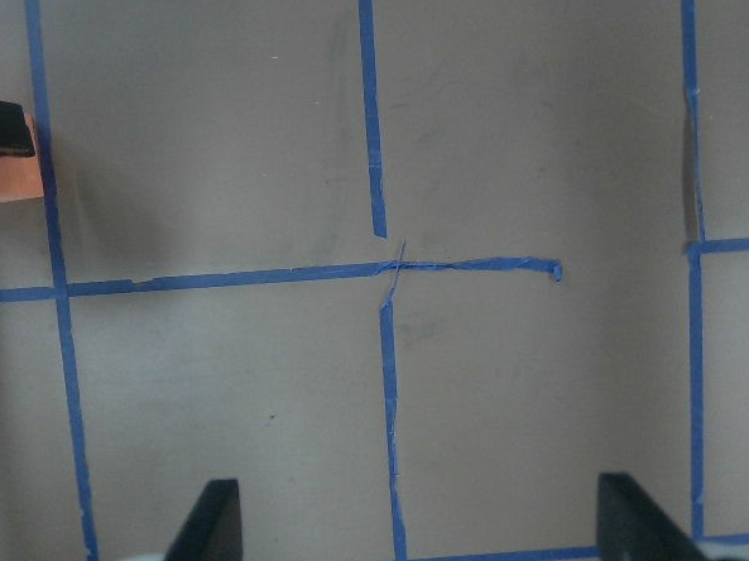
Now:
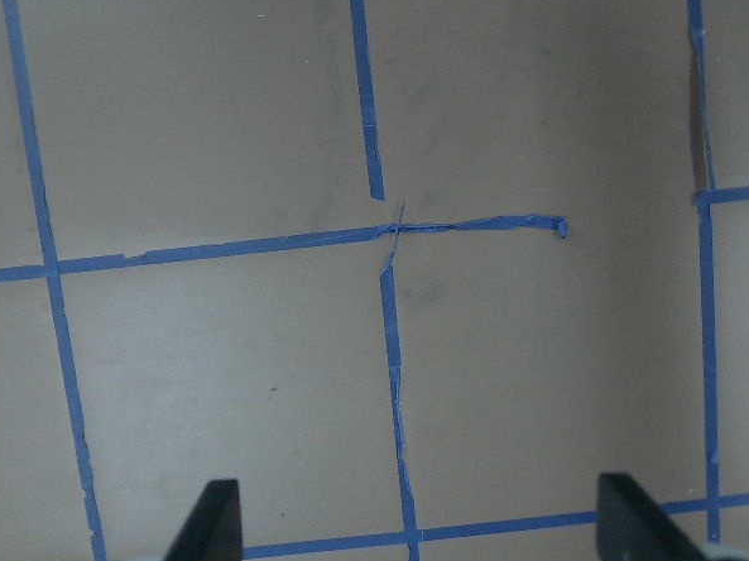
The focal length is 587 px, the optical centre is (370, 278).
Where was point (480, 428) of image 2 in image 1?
[472, 462]
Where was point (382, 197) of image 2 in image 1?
[384, 235]
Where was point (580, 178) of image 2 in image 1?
[576, 224]
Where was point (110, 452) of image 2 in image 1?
[109, 473]
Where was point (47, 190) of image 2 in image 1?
[61, 215]
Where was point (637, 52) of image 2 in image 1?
[634, 106]
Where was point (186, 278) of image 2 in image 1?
[191, 305]
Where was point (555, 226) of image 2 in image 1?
[550, 269]
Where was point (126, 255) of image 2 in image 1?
[134, 281]
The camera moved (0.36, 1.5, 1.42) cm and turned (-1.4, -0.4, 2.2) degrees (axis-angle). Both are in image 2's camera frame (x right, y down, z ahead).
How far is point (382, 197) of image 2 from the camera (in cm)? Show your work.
Same point in image 1: (384, 235)
Lens distortion: small
Without the rotation = (384, 235) rotated by (1.4, 0.4, -2.2) degrees = (386, 220)
Disparity in y = 220 - 197 = 23 px
Pixels from centre = 220 - 278 = -58 px
Depth = (focal length · move down - pixels from centre · move ahead) / disparity = (587 · 1.5 - (-58) · 1.42) / 23 = (880.5 - (-82.36)) / 23 = 962.86 / 23 = 41.9 cm
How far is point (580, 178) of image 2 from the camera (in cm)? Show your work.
Same point in image 1: (576, 224)
Lens distortion: small
Without the rotation = (576, 224) rotated by (1.4, 0.4, -2.2) degrees = (579, 201)
Disparity in y = 201 - 178 = 23 px
Pixels from centre = 201 - 278 = -77 px
Depth = (focal length · move down - pixels from centre · move ahead) / disparity = (587 · 1.5 - (-77) · 1.42) / 23 = (880.5 - (-109.34)) / 23 = 989.84 / 23 = 43.0 cm
